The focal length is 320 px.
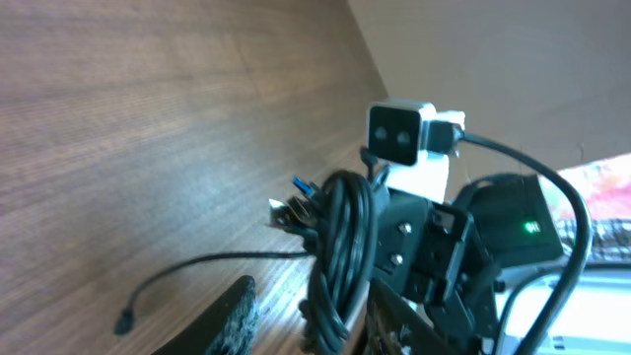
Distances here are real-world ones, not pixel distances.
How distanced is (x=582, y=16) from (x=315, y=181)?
615 mm

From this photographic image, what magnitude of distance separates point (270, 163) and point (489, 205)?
25.0cm

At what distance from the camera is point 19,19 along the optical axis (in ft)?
0.768

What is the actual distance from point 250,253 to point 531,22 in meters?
0.708

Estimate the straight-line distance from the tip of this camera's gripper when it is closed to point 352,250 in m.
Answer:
0.035

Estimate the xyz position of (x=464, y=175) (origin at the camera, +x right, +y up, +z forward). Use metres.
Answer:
(0.384, 0.009, 0.824)

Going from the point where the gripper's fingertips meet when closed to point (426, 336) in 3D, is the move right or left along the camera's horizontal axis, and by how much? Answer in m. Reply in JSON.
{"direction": "right", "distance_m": 0.022}

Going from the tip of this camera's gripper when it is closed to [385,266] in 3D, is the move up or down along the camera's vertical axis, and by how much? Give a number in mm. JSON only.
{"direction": "down", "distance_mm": 22}

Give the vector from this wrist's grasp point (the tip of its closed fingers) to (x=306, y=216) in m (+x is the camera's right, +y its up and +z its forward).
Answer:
(-0.004, 0.016, 0.052)

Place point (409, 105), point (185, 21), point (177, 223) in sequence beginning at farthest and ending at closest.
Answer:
point (185, 21) > point (177, 223) > point (409, 105)

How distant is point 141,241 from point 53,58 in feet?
0.512

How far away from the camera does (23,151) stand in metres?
0.214

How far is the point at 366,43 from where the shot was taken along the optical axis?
78.7cm

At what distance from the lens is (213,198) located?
1.056ft

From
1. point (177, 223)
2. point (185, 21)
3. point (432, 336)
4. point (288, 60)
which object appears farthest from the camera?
point (288, 60)

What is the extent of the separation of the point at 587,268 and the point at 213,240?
32.5cm

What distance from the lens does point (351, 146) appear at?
580 millimetres

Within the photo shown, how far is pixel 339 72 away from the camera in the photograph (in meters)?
0.625

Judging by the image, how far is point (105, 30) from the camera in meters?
0.281

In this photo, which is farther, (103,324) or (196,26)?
(196,26)

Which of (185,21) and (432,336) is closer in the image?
(432,336)

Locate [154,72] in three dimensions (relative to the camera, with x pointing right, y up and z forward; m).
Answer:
(-0.157, 0.103, 0.309)

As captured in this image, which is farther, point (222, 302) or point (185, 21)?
point (185, 21)

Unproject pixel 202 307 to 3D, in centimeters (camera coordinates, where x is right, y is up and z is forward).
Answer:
(-10.1, -11.4, 28.2)

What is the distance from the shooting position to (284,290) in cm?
36.3

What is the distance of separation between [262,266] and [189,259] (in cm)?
8.7

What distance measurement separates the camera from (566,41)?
630mm
